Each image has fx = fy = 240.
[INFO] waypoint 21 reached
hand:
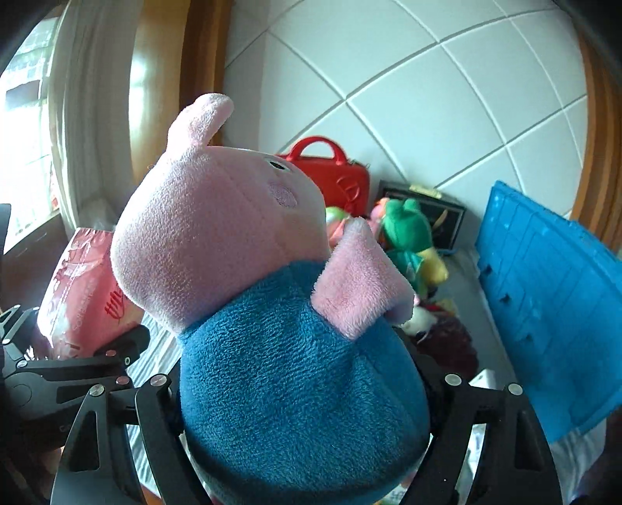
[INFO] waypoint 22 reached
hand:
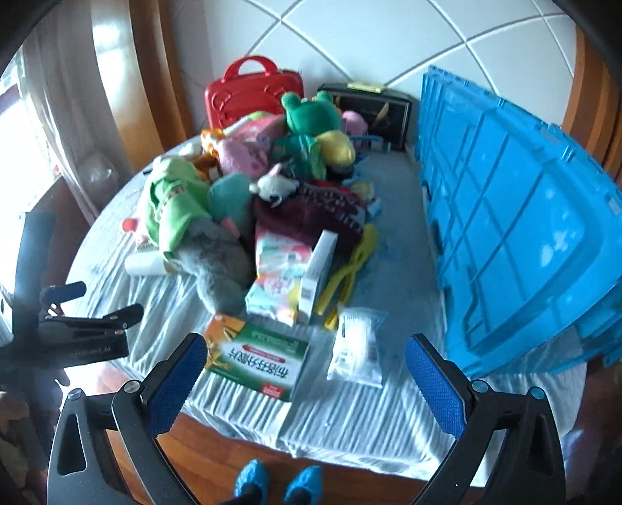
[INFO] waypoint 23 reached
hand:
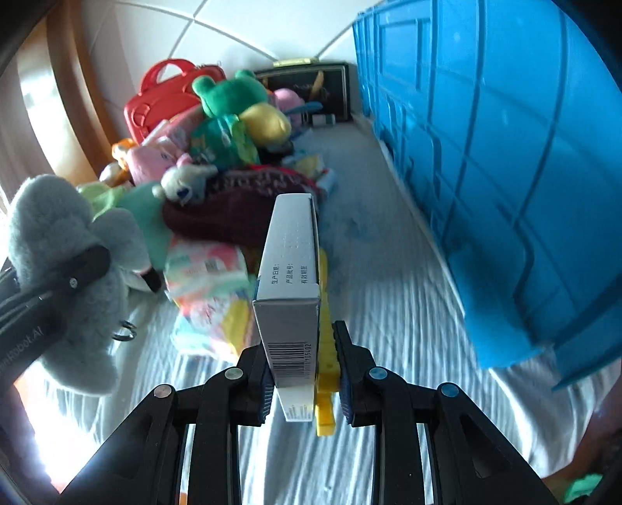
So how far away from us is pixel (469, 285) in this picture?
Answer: 155mm
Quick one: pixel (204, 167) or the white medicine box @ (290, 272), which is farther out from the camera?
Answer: pixel (204, 167)
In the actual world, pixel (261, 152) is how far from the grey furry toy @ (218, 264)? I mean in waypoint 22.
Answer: 222mm
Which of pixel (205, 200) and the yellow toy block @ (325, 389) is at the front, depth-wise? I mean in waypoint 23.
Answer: the yellow toy block @ (325, 389)
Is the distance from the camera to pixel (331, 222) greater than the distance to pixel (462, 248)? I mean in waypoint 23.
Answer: yes
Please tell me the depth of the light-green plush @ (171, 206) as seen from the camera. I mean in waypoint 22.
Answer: 298mm
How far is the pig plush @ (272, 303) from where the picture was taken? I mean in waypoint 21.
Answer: 73mm
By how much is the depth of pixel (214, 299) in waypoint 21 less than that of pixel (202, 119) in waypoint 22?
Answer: 743mm
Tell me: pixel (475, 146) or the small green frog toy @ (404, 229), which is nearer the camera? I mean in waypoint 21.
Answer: the small green frog toy @ (404, 229)
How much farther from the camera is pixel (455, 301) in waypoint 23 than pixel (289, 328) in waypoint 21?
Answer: 155mm
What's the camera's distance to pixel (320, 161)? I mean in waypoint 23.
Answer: 361mm
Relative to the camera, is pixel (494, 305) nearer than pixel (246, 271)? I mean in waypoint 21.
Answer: no
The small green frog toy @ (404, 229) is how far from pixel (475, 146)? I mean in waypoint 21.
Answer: 531mm
